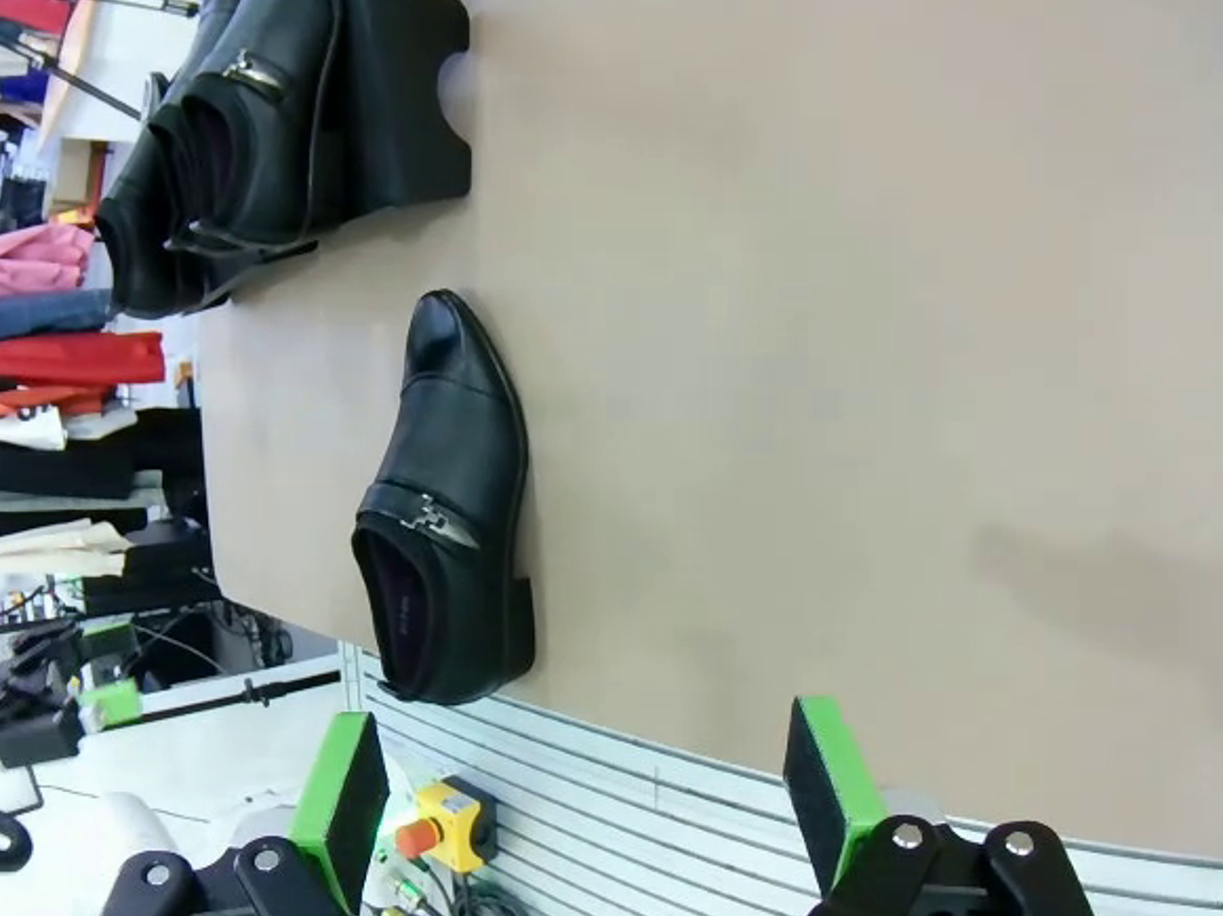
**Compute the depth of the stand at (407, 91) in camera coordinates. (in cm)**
46.4 cm.

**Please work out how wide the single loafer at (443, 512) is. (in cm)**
10.4 cm.

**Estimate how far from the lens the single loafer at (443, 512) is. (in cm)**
46.1 cm.

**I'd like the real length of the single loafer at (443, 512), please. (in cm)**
27.4 cm.

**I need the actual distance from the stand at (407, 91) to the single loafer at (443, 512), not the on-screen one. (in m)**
0.288 m.

